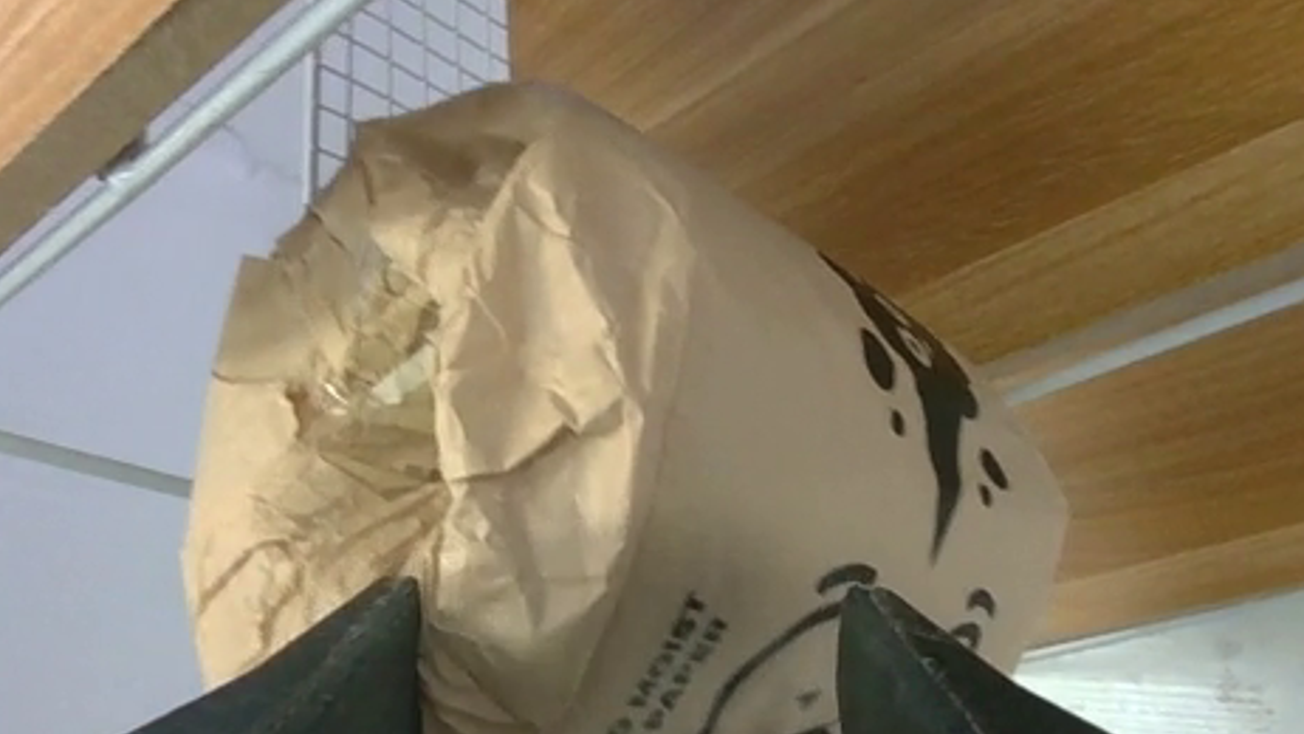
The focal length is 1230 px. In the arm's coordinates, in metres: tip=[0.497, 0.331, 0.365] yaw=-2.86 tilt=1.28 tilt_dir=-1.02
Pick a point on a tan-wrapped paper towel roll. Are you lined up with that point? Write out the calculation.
Tan-wrapped paper towel roll: at (577, 407)
Spot straight below the gripper: (629, 599)
Error right in the picture: about 0.006 m, after correcting for the viewing angle (in raw pixels, the point is left of the landing spot)
Error up in the picture: about 0.020 m
Picture right, in the arm's axes = (cos(yaw), sin(yaw)) = (cos(-2.86), sin(-2.86)) = (-0.961, -0.278)
Picture up, in the arm's axes = (-sin(yaw), cos(yaw)) = (0.278, -0.961)
Move = error right * picture right + error up * picture up = 0.006 * (-0.961, -0.278) + 0.020 * (0.278, -0.961) = (0.000, -0.021) m
Target = tip + move = (0.497, 0.331) + (0.000, -0.021) = (0.497, 0.310) m
Length of the move = sqrt(0.000^2 + (-0.021)^2) = 0.021 m
Lined up (within 0.02 m)? 0.021 >= 0.02, so no
